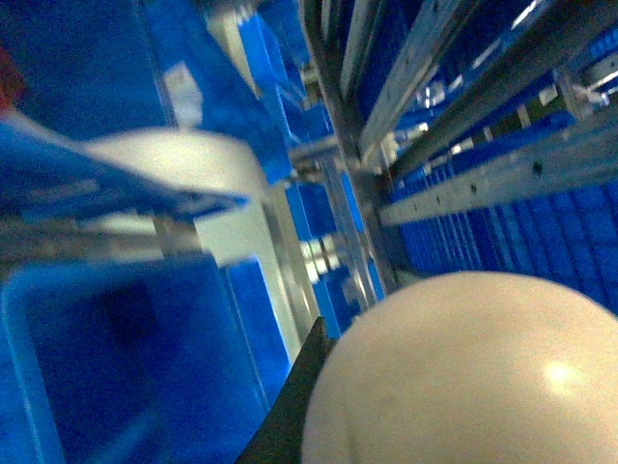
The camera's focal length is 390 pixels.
what depth is point (474, 446) at
Answer:
6.4 centimeters.
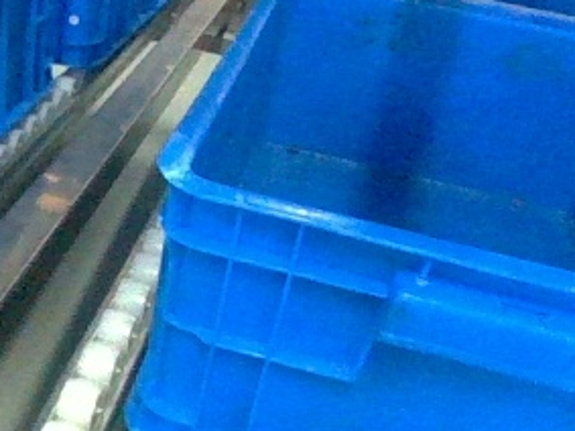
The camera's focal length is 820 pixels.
what depth is point (393, 373) at
Answer:
36.8 centimeters.
